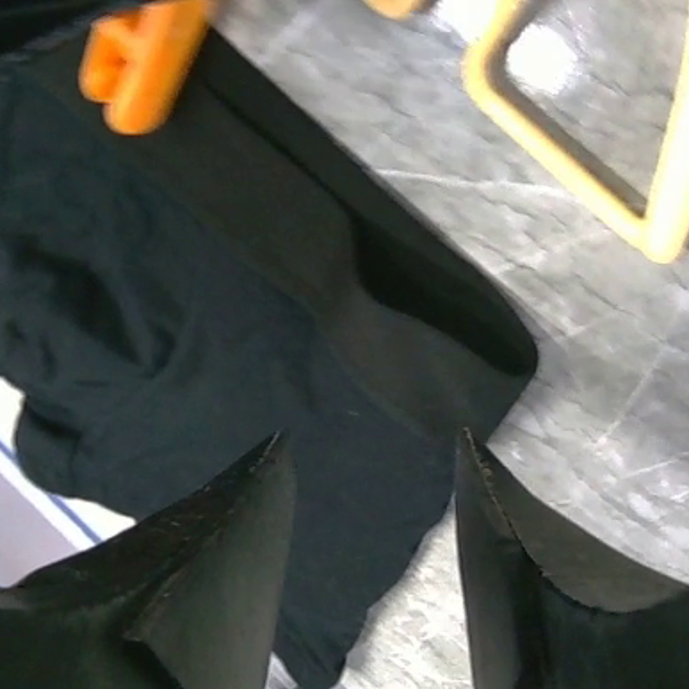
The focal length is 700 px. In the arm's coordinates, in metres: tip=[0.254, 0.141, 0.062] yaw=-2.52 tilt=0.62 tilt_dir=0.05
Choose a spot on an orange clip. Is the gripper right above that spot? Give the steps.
Orange clip: at (139, 56)
Going straight down, the gripper lands at: (445, 377)
Error right in the image ≈ -0.087 m
Error up in the image ≈ 0.069 m
Image right, in the arm's axes = (cos(yaw), sin(yaw)) = (cos(-2.52), sin(-2.52)) = (-0.813, -0.582)
Image up, in the arm's axes = (-sin(yaw), cos(yaw)) = (0.582, -0.813)
Move = error right × image right + error up × image up = -0.087 × (-0.813, -0.582) + 0.069 × (0.582, -0.813) = (0.111, -0.005) m
New position = tip + move = (0.254, 0.141) + (0.111, -0.005) = (0.365, 0.136) m
Length of the move = √(0.111² + (-0.005)²) = 0.111 m
Lined up (within 0.02 m)? 0.111 ≥ 0.02, so no
